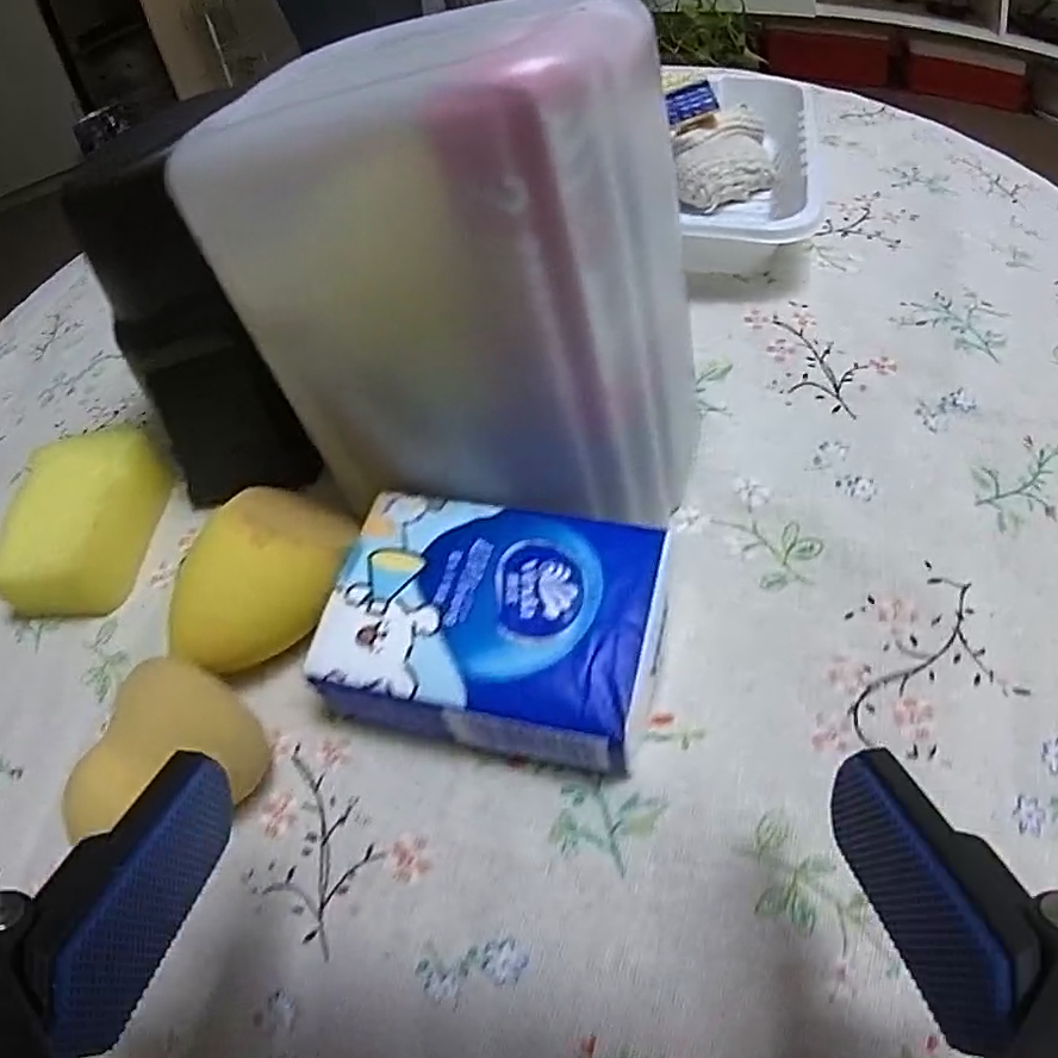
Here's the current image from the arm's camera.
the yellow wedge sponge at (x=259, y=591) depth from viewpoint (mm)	166
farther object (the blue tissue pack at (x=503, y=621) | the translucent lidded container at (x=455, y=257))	blue tissue pack
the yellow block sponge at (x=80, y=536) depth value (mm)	196
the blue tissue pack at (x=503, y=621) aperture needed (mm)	74
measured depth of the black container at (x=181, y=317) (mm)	184
